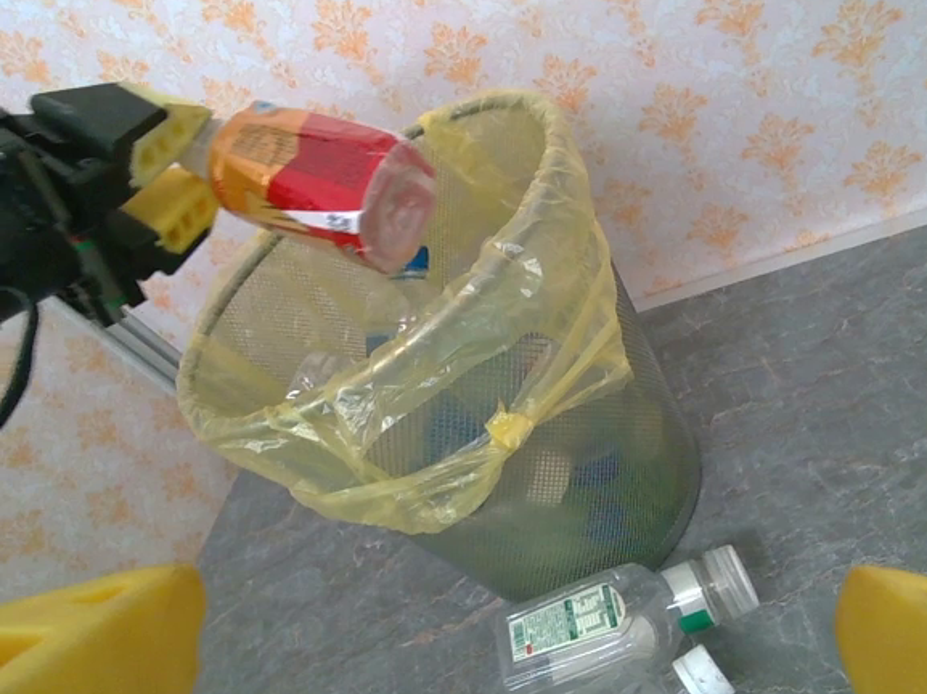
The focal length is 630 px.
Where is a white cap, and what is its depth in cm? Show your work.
Pixel: (704, 681)
Edges: (687, 690), (718, 668)
Size in pixels = sqrt((718 - 687)^2 + (690 - 668)^2) = 38 px
True size ≈ 2.1 cm
Depth = focal length * true size / size in pixels = 630 * 2.1 / 38 = 34.8 cm
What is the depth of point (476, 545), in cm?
38.5
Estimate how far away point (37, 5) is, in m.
0.531
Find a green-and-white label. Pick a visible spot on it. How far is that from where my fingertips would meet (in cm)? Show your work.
Where the fingertips would meet: at (523, 595), depth ≈ 9.3 cm
Green-and-white label: at (590, 612), depth ≈ 38.3 cm
Ahead = object depth - fingertip depth = 38.3 - 9.3 = 29.0 cm
Right of the fingertips ≈ 4.2 cm
Down from the fingertips ≈ 12.0 cm
Distance = sqrt(ahead^2 + right^2 + down^2) = sqrt(29.0^2 + 4.2^2 + 12.0^2) = 31.7 cm
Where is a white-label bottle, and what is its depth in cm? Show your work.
Pixel: (622, 614)
Edges: (500, 662), (748, 577)
Size in pixels = sqrt((748 - 500)^2 + (662 - 577)^2) = 262 px
True size ≈ 16.0 cm
Depth = focal length * true size / size in pixels = 630 * 16.0 / 262 = 38.5 cm
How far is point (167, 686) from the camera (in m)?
0.084
